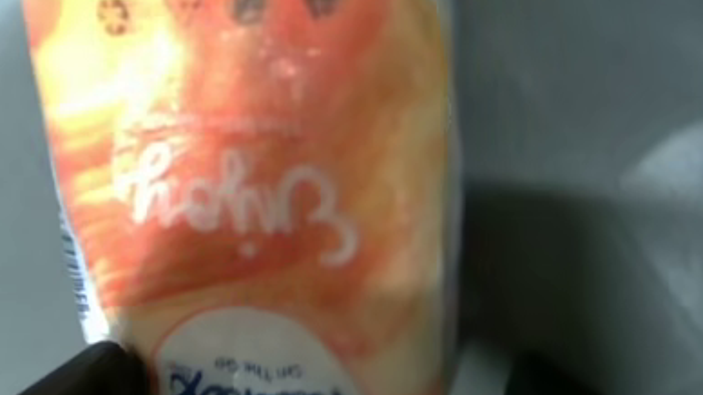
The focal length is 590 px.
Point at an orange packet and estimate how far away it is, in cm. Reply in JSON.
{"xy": [241, 57], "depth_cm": 7.1}
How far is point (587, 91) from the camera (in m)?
0.087
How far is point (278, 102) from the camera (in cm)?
7.1
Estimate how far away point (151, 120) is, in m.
0.074
